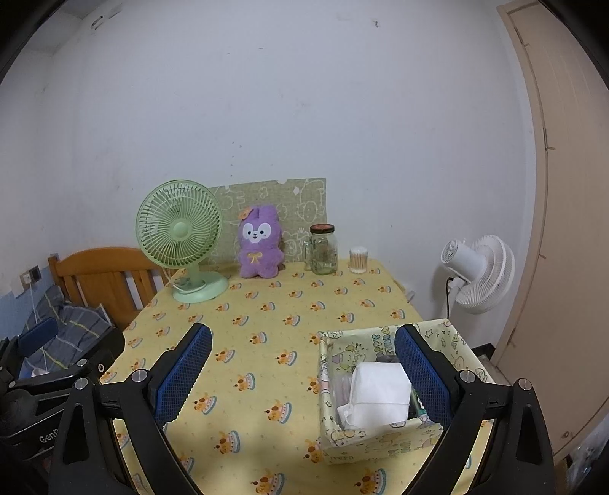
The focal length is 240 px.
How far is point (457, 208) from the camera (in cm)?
73.1
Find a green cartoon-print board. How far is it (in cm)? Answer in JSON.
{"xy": [301, 201], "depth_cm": 72.9}
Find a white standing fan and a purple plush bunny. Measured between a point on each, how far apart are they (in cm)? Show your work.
White standing fan: pixel (477, 279), depth ≈ 61.8 cm
Purple plush bunny: pixel (261, 243), depth ≈ 67.0 cm
Difference in the image plane ≈ 70.4 cm
Depth difference = 67.0 − 61.8 = 5.2 cm
Straight-line distance = √(difference in the image plane² + depth difference²) = √(70.4² + 5.2²) = 70.6 cm
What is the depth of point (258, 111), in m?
0.62
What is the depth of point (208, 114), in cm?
60.8
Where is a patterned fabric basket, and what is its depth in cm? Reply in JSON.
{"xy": [384, 441], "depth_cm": 15.9}
